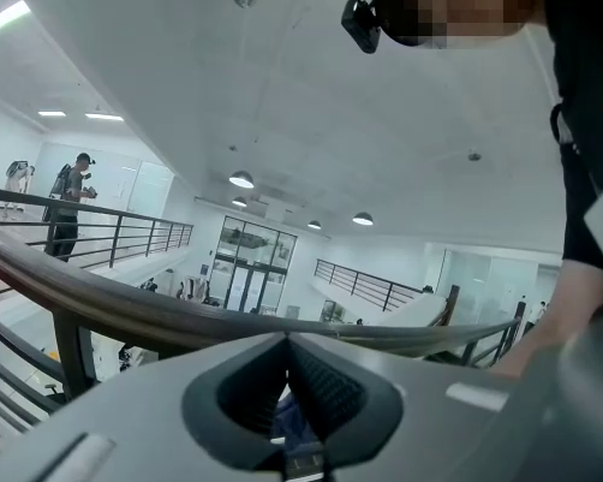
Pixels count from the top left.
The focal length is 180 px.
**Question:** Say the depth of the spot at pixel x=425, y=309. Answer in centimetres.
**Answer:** 259.7 centimetres

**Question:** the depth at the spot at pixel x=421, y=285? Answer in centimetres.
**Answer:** 383.4 centimetres

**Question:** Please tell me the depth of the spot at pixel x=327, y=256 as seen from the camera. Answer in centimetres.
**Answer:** 766.5 centimetres

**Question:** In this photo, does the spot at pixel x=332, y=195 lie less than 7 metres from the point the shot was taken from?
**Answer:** yes

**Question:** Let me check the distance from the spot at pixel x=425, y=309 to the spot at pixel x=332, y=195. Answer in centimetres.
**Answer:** 401.9 centimetres

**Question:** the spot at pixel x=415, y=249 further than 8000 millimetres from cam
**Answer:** no

